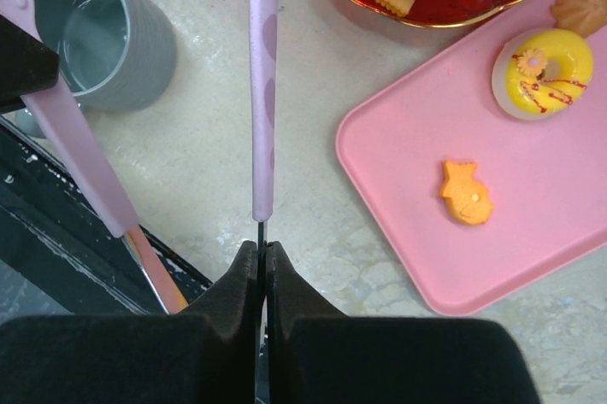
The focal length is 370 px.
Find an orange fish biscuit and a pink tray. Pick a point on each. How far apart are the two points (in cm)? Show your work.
Orange fish biscuit: pixel (467, 192), depth ~ 31.6 cm
Pink tray: pixel (495, 248), depth ~ 34.0 cm
Difference across the image ~ 6.4 cm
Depth difference = 34.0 - 31.6 = 2.4 cm
Distance = sqrt(difference across the image**2 + depth difference**2) = sqrt(6.4**2 + 2.4**2) = 6.8 cm
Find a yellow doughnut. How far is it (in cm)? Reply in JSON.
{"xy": [541, 73], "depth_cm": 28.3}
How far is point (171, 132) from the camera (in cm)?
33.7
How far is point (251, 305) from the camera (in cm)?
8.4
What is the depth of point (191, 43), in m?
0.32
